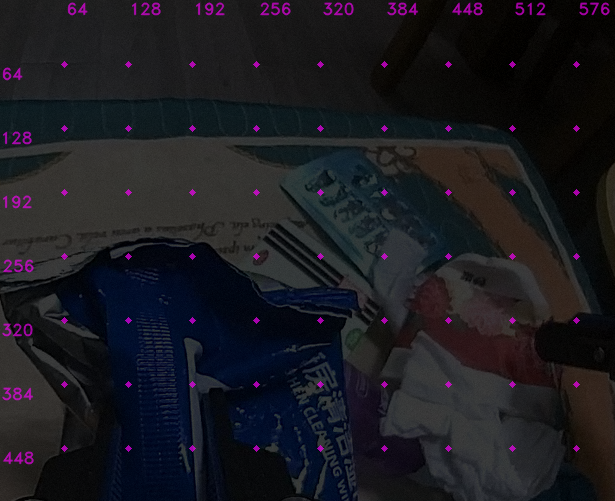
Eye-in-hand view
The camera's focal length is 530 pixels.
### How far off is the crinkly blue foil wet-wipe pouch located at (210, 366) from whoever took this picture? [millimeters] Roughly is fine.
roughly 117 millimetres

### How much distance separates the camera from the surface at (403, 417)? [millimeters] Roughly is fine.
roughly 214 millimetres

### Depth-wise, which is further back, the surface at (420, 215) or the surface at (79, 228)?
the surface at (420, 215)

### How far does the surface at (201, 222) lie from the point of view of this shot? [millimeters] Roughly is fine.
roughly 289 millimetres

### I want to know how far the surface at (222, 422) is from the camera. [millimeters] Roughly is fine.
roughly 102 millimetres

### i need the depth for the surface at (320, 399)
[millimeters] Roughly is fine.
roughly 130 millimetres

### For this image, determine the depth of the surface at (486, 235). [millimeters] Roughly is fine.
roughly 358 millimetres

